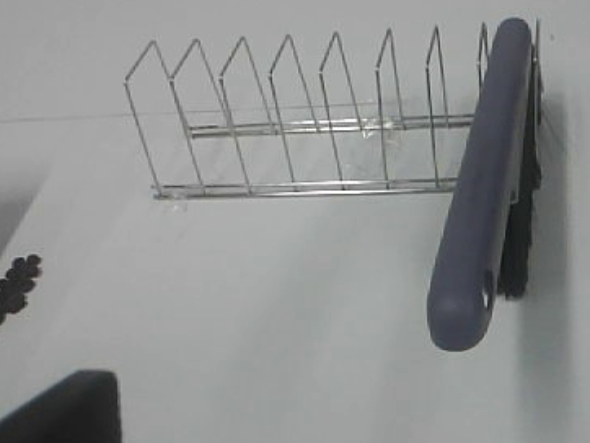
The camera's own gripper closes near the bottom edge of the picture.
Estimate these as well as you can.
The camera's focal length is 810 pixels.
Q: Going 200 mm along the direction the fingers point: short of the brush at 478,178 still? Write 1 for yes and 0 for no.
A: 1
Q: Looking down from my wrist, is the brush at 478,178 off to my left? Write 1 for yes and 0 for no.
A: 0
